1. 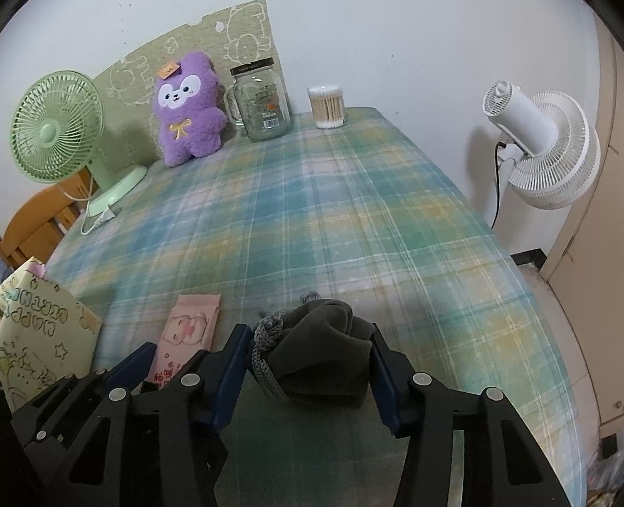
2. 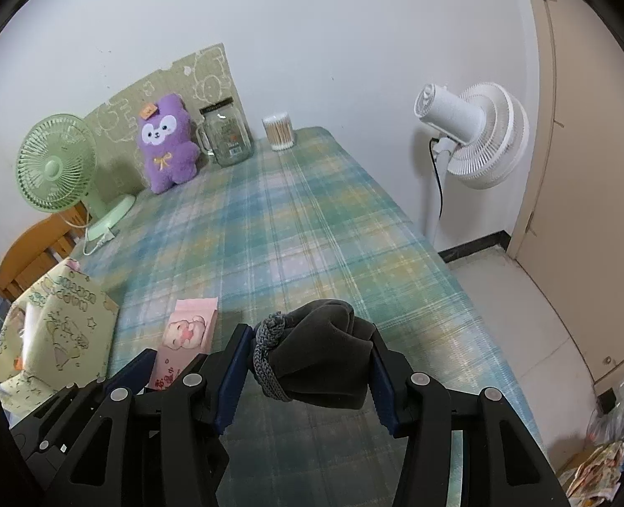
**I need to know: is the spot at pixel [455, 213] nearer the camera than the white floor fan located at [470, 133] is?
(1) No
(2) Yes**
1

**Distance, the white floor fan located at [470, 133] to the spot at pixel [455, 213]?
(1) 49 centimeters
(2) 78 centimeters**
1

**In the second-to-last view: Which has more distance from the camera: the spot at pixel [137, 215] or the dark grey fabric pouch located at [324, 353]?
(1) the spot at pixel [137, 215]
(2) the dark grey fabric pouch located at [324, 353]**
1

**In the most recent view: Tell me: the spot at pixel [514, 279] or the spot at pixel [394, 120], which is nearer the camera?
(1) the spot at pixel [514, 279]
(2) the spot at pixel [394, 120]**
2

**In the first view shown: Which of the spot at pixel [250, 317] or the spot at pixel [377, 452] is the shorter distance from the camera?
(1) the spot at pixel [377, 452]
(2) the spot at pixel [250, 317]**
1

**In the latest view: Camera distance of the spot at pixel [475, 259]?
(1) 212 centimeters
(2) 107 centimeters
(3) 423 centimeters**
2

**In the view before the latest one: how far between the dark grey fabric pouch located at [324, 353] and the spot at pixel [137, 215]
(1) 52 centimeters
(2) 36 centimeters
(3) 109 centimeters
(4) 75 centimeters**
2

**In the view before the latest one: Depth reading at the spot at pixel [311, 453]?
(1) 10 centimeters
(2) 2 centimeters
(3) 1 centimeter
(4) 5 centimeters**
1

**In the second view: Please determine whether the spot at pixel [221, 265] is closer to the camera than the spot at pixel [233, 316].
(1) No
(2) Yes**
1

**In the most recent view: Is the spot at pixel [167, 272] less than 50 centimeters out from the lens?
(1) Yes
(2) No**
1

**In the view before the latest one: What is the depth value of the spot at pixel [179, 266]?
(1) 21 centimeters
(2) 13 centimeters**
1

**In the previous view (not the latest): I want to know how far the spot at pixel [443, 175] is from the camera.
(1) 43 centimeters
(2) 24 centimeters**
2

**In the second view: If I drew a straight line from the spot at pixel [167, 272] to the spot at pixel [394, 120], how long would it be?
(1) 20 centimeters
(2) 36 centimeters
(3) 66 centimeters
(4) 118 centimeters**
3

